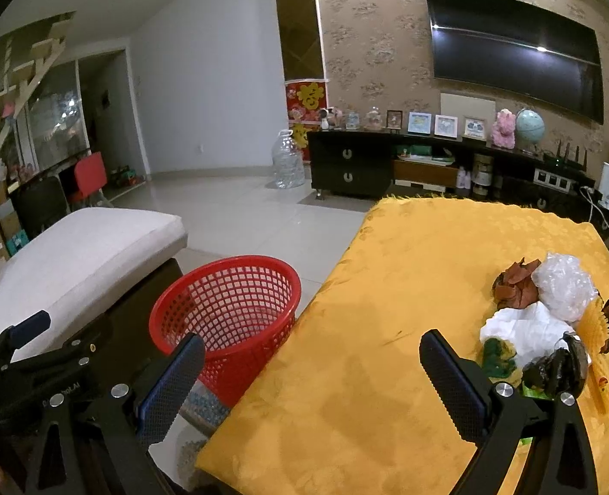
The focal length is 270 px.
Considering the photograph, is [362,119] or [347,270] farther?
[362,119]

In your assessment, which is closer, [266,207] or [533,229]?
[533,229]

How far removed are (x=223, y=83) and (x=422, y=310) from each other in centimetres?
251.6

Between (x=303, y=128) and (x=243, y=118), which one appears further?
(x=243, y=118)

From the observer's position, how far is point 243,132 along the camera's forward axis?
222.5cm

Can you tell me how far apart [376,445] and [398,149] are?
1459 mm

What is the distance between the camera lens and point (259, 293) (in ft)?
1.38

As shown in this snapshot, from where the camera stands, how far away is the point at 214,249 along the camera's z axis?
1296 mm

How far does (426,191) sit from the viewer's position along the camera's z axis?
1343 mm

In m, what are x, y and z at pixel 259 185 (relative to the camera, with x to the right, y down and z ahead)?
(-0.365, -0.503, 2.095)

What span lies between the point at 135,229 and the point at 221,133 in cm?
214.6

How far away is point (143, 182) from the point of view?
10.535 feet

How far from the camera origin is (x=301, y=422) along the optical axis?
189 mm

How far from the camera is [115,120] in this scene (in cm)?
301.1

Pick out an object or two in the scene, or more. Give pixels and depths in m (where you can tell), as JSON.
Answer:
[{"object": "white crumpled paper", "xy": [525, 332], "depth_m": 0.200}, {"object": "basket", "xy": [229, 306], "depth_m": 0.432}, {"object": "brown crumpled scrap", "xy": [515, 284], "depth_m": 0.235}, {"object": "dark wrapper", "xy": [560, 370]}, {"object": "small green scrap", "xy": [497, 358], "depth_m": 0.185}, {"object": "clear crumpled plastic wad", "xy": [564, 287]}]

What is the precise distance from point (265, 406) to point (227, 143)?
8.404 ft

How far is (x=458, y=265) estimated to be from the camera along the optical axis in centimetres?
35.0

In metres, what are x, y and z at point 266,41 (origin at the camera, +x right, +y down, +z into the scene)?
(-0.317, -1.659, 1.640)
